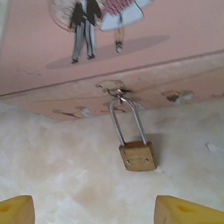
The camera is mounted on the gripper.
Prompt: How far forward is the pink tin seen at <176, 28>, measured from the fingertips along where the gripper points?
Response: around 10.8 cm

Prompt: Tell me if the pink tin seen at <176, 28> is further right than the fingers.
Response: yes

